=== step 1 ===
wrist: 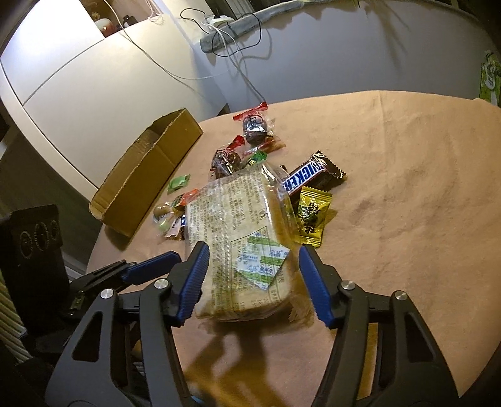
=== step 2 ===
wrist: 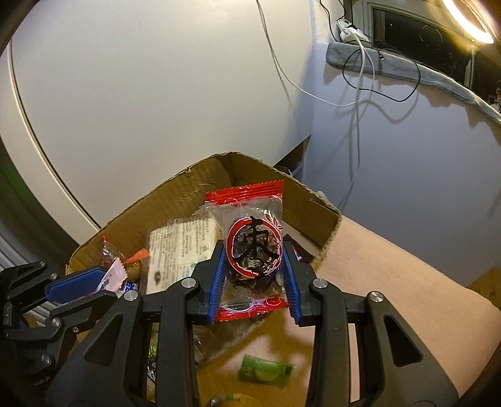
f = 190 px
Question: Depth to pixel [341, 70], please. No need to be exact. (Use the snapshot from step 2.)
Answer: Somewhere near 40 cm.

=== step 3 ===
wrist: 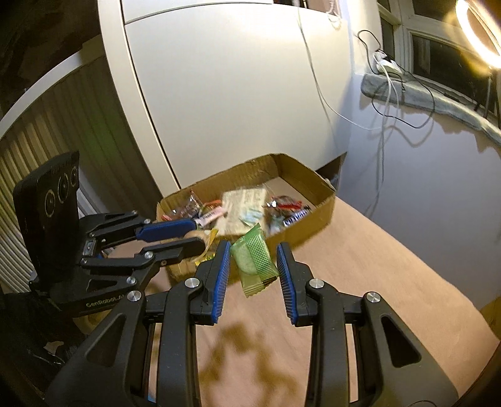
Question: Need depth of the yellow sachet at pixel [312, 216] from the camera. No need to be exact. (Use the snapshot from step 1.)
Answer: 15 cm.

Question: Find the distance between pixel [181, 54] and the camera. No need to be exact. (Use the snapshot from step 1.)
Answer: 54 cm from the camera.

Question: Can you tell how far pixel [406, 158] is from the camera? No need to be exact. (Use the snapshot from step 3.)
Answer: The depth is 47 cm.

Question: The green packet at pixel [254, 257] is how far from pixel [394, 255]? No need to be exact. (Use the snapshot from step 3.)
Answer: Close to 25 cm.

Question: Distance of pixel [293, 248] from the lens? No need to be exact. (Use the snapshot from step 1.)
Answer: I'd say 12 cm.

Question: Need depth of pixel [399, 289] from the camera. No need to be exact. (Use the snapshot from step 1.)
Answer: It's about 9 cm away.

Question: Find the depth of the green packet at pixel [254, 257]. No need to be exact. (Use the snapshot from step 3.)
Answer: 11 cm, roughly.

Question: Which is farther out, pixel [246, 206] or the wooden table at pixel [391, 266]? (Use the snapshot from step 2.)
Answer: The wooden table at pixel [391, 266] is the more distant one.

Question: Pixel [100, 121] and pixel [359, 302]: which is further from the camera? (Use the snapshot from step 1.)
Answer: Pixel [100, 121] is farther.

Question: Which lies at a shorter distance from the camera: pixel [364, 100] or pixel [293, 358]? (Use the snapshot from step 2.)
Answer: Pixel [293, 358], by the look of it.

